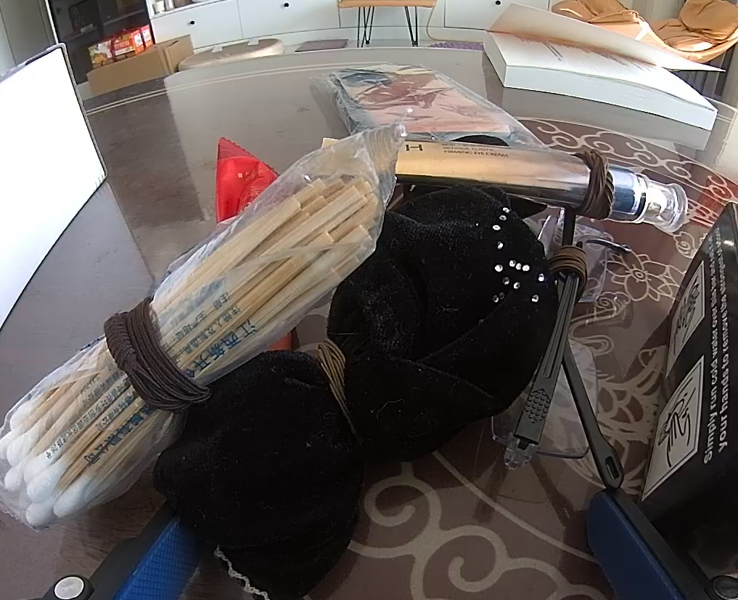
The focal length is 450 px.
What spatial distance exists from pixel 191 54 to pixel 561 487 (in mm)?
3061

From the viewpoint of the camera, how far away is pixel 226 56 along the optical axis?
2.203 meters

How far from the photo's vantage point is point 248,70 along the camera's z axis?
39.5 centimetres

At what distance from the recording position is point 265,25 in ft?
7.659

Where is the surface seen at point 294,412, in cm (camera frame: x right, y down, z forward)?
(-1.6, 2.4, 9.5)

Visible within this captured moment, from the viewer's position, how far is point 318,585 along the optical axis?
9.6 cm

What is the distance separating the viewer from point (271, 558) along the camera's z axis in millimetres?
86

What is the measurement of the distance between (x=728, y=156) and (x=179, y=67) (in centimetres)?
275.2

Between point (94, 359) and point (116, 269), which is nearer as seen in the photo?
point (94, 359)

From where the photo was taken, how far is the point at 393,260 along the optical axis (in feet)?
0.340

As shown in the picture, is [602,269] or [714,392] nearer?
[714,392]

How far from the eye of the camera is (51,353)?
157mm

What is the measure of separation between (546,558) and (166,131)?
0.352m

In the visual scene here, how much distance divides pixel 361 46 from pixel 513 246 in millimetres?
2598

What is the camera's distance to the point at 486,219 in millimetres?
107

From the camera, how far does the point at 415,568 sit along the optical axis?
0.098 m

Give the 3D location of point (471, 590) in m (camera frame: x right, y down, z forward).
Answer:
(0.025, 0.072, 0.092)

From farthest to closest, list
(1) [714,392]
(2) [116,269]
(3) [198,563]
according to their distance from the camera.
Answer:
1. (2) [116,269]
2. (3) [198,563]
3. (1) [714,392]

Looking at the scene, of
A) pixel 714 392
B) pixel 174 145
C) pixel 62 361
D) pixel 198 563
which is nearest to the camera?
pixel 714 392

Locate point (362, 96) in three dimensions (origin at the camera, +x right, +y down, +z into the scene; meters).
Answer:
(-0.005, -0.125, 0.254)

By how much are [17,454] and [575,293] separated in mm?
167

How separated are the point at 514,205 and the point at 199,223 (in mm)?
146

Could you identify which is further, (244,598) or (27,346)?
(27,346)
